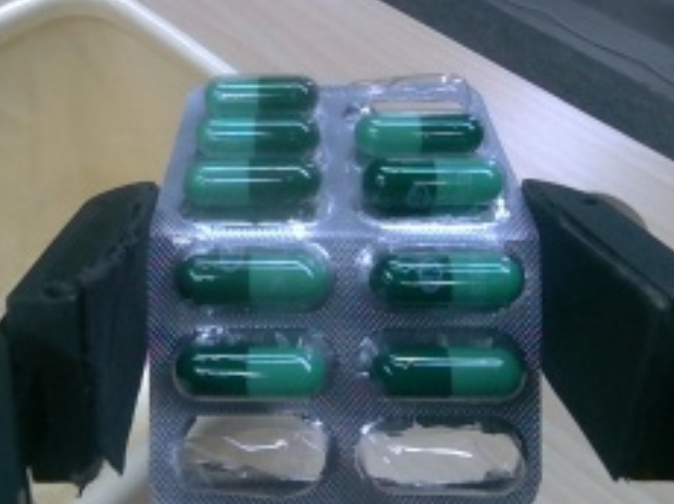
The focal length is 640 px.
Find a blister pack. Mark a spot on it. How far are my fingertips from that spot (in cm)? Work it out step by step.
Where the fingertips would meet: at (327, 215), depth ≈ 11.2 cm
Blister pack: at (344, 271), depth ≈ 8.1 cm
Ahead = object depth - fingertip depth = 8.1 - 11.2 = -3.1 cm
Right of the fingertips ≈ 0.0 cm
Down from the fingertips ≈ 0.5 cm
Distance = √(ahead² + right² + down²) = √((-3.1)² + 0.0² + 0.5²) = 3.1 cm
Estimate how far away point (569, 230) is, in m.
0.08
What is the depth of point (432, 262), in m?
0.08
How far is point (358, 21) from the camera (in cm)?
48.0
